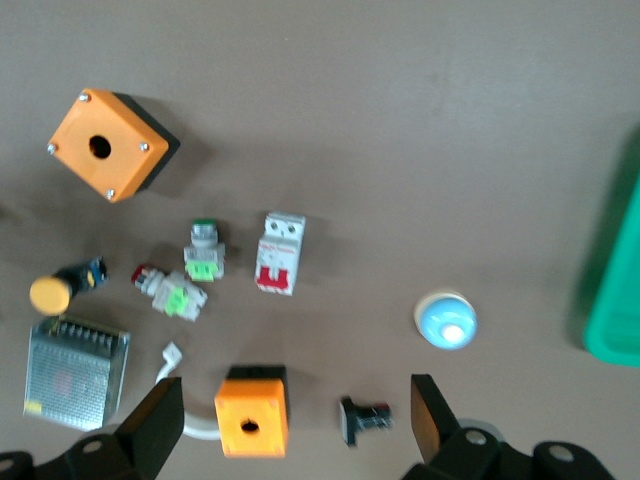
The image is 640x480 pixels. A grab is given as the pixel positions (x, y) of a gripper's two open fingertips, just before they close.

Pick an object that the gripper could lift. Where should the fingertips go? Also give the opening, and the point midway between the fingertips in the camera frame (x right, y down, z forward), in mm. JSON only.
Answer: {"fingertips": [[410, 331], [479, 301]], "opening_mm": 83, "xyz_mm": [138, 85, 436]}

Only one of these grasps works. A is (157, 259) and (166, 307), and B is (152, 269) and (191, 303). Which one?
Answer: A

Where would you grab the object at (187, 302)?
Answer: [[156, 257], [191, 321]]

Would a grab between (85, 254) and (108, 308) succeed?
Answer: No

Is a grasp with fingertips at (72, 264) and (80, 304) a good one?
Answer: Yes

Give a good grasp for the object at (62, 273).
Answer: [[57, 256], [76, 311]]

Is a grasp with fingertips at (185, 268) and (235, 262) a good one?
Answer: Yes

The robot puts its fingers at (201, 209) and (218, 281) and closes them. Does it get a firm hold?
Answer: Yes

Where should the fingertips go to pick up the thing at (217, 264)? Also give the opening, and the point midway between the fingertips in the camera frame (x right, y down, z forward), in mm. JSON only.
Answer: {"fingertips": [[182, 244], [233, 247]], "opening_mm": 58, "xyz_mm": [-128, 5, 434]}

